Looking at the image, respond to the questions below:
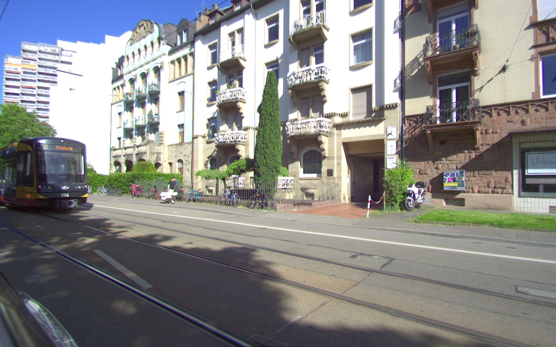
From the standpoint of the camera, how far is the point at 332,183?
18.7m

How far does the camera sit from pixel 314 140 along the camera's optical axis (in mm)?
19852

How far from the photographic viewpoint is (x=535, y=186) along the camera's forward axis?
1298cm

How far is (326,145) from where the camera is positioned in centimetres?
1918

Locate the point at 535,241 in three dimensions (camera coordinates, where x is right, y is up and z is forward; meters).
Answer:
(6.86, -1.76, 7.57)

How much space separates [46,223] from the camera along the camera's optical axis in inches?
391

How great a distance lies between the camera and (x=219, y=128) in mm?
26813

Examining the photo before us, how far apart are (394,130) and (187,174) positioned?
20611 millimetres

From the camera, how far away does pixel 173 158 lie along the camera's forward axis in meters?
31.4

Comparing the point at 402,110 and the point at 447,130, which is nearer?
the point at 447,130

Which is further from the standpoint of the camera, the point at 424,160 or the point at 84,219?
the point at 424,160

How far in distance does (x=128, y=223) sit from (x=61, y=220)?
2973 millimetres

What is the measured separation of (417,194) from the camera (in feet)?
46.0

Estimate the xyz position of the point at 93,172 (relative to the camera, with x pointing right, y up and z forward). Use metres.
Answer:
(-8.41, 0.01, 13.48)

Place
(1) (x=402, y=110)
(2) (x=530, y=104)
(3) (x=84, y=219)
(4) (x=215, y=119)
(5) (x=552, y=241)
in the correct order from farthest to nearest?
(4) (x=215, y=119) > (1) (x=402, y=110) > (2) (x=530, y=104) > (3) (x=84, y=219) > (5) (x=552, y=241)

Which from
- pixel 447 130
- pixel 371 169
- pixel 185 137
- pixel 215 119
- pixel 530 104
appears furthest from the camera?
pixel 185 137

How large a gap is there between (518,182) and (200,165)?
78.2ft

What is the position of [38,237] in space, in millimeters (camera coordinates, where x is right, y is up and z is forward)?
(-6009, -1626, 7376)

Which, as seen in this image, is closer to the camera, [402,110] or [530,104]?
[530,104]

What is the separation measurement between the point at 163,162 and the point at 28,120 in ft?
104

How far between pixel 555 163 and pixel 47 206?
2189cm

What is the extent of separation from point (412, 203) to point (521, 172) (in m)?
4.96

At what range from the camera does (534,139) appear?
1301cm
